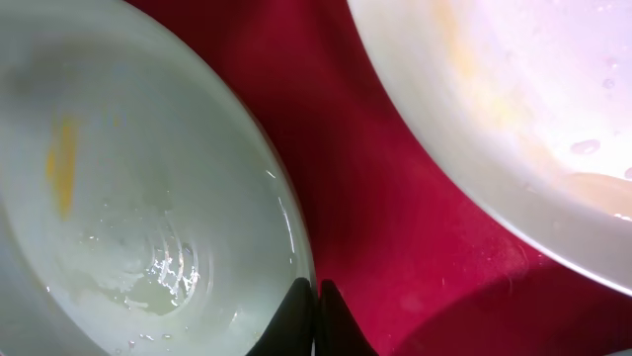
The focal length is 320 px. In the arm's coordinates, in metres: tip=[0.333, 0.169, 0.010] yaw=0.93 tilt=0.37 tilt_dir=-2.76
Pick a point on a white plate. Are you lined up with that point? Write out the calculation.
White plate: at (513, 119)
Going straight down, the gripper lands at: (328, 266)
Error right in the image ≈ 0.048 m
Error up in the image ≈ 0.052 m
Image right, in the arm's axes = (cos(yaw), sin(yaw)) = (cos(0.93), sin(0.93)) = (0.598, 0.802)
Image up, in the arm's axes = (-sin(yaw), cos(yaw)) = (-0.802, 0.598)
Move = error right × image right + error up × image up = 0.048 × (0.598, 0.802) + 0.052 × (-0.802, 0.598) = (-0.013, 0.070) m
Target = tip + move = (0.333, 0.169) + (-0.013, 0.070) = (0.320, 0.239) m
Length of the move = √((-0.013)² + 0.070²) = 0.071 m
Lined up (within 0.02 m)? 0.071 ≥ 0.02, so no
